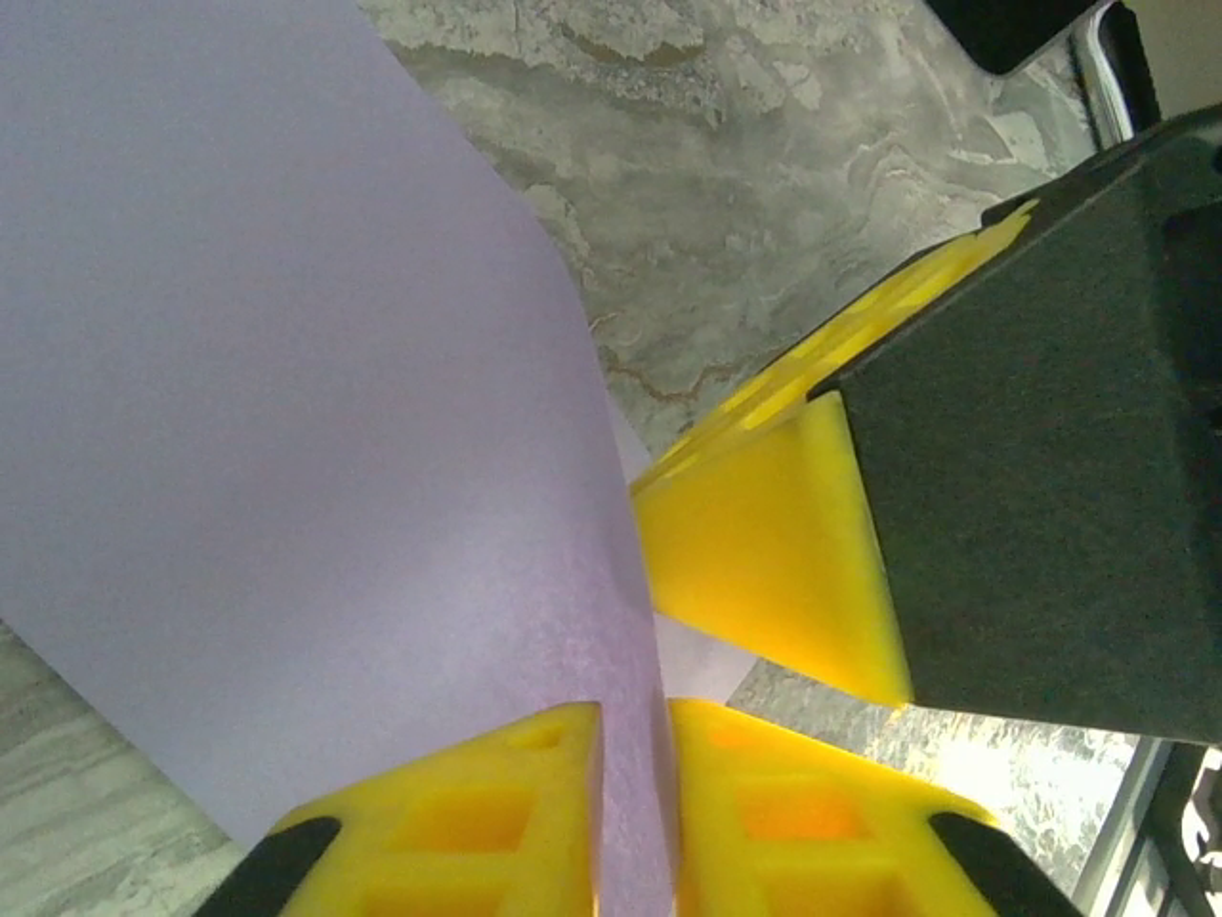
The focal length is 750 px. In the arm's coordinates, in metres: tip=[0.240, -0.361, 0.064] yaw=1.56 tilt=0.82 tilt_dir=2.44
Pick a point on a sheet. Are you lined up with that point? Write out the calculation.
Sheet: pixel (287, 381)
Spot straight below the gripper: (478, 692)
Error right in the image ≈ -0.035 m
Error up in the image ≈ 0.052 m
Image right, in the arm's axes = (cos(yaw), sin(yaw)) = (cos(1.56), sin(1.56)) = (0.011, 1.000)
Image up, in the arm's axes = (-sin(yaw), cos(yaw)) = (-1.000, 0.011)
Move = error right × image right + error up × image up = -0.035 × (0.011, 1.000) + 0.052 × (-1.000, 0.011) = (-0.052, -0.034) m
New position = tip + move = (0.240, -0.361) + (-0.052, -0.034) = (0.188, -0.395) m
Distance to move = √((-0.052)² + (-0.034)²) = 0.062 m
Lined up (within 0.02 m)? 0.062 ≥ 0.02, so no
